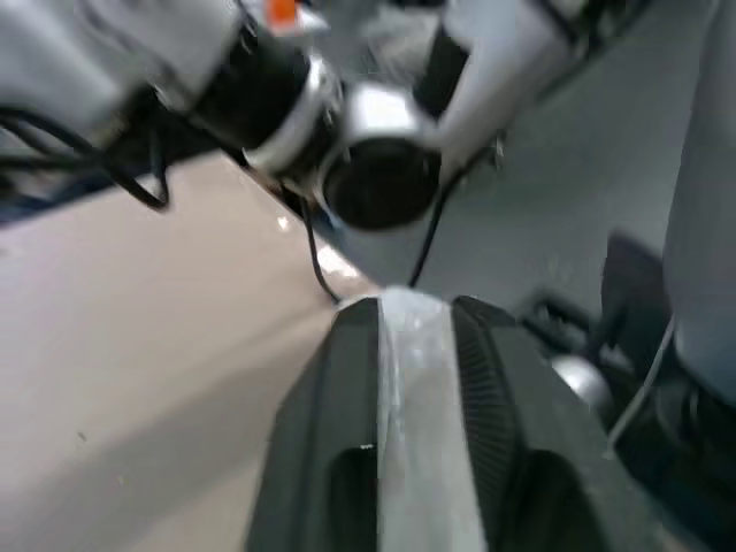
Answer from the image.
1. I need to know which of the point at (585, 411) and the point at (378, 135) is farther from the camera.
point at (378, 135)
2. Give me the depth of the point at (453, 332). Use metres. Number only.
0.082
3. Tell me the distance from the camera to the point at (360, 174). Use metres. Number only.
0.240
4. Please report the distance between the lens and the point at (530, 359). Use metres. Number only.
0.070
5. is the point at (512, 320) closer than 0.2 m to the camera
Yes or no?
yes
6. What is the distance between the camera and the point at (243, 312) (metres)? Number only.
0.321
